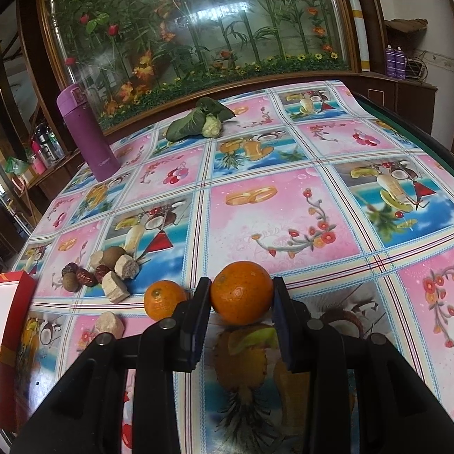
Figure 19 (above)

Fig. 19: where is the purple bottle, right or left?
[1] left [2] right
1
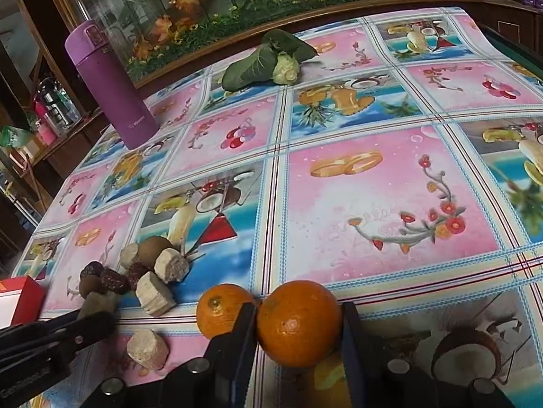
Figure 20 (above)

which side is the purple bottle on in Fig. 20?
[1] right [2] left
2
